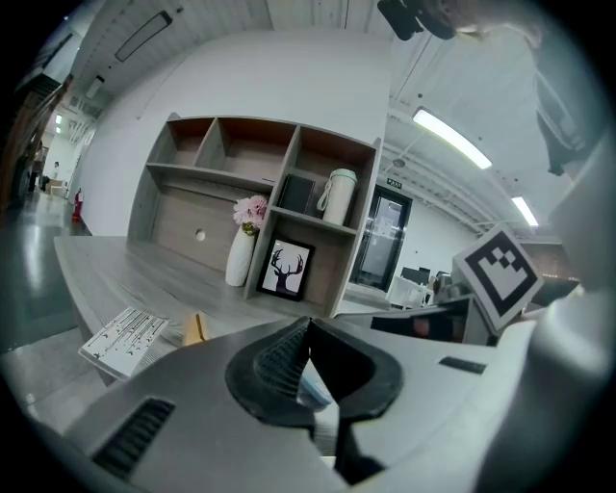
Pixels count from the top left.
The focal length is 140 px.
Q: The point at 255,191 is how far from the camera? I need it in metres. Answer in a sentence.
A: In this image, the depth of the point at 255,191 is roughly 0.48 metres.
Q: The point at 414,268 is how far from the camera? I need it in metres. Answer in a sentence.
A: In this image, the depth of the point at 414,268 is roughly 3.09 metres.
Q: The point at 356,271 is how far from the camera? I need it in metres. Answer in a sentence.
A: In this image, the depth of the point at 356,271 is roughly 3.26 metres.
